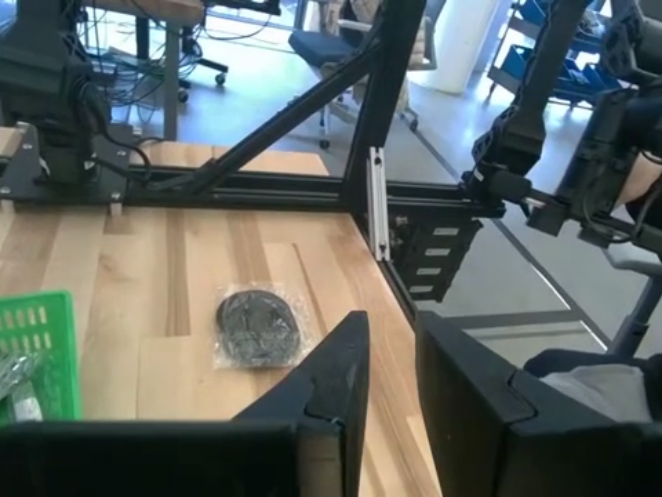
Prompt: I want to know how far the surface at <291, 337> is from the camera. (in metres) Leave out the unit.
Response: 0.436

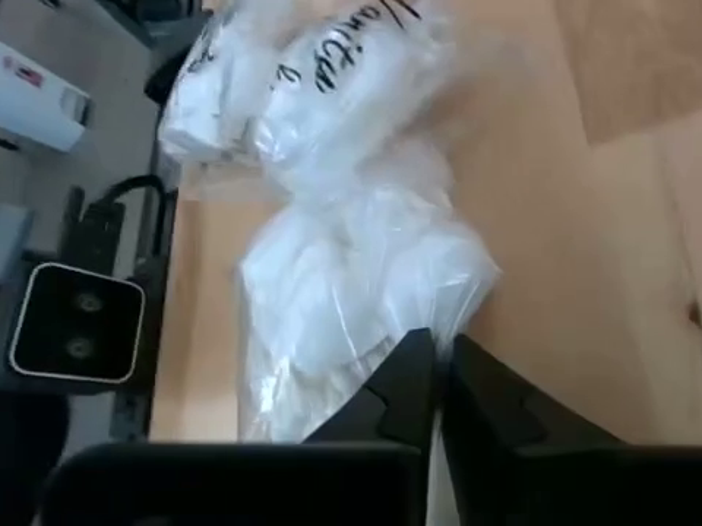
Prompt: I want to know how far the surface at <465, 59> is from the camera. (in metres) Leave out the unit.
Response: 0.157

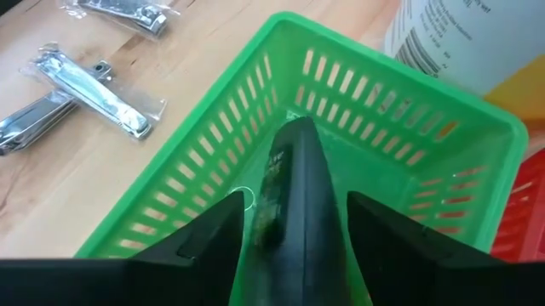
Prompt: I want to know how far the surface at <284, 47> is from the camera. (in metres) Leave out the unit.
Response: 0.133

